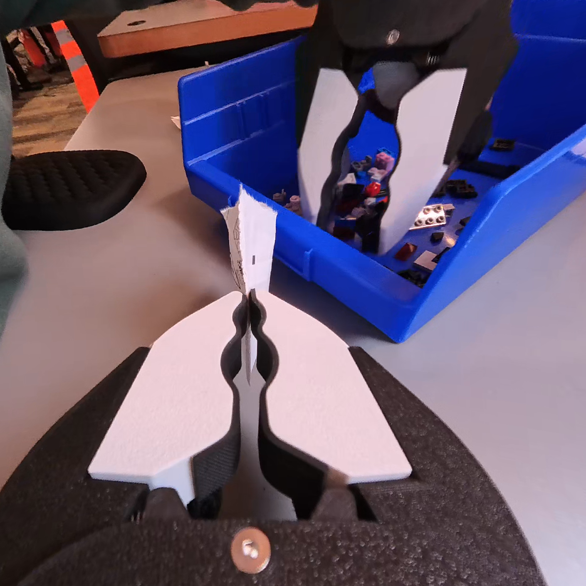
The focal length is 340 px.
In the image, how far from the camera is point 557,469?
155 mm

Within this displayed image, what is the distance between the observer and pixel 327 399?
0.08 m

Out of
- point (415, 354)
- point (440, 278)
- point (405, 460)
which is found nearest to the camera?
point (405, 460)

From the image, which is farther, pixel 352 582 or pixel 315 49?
pixel 315 49

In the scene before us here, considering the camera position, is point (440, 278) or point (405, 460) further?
point (440, 278)

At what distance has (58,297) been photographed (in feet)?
0.76

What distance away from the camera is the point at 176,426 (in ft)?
0.22

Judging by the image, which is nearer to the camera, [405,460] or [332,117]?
[405,460]

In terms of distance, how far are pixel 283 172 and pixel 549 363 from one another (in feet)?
0.79

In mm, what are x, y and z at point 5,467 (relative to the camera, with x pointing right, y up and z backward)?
(-148, -89, -148)

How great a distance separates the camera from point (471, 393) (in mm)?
180

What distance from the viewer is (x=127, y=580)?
41 millimetres

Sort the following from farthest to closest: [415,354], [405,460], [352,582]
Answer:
1. [415,354]
2. [405,460]
3. [352,582]

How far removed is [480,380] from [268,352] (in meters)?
0.14

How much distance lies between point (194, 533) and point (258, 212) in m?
0.11

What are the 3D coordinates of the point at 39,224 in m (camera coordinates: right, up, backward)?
(-0.236, 0.064, -0.288)

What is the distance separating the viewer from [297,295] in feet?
0.75

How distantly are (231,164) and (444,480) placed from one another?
0.878ft

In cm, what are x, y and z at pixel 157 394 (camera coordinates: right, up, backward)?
(-3.3, -2.4, -7.6)

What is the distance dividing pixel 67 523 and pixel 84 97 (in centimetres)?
241.9

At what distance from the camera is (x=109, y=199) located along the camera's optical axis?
0.969ft

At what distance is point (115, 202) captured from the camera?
300 mm

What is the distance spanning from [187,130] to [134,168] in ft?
0.41
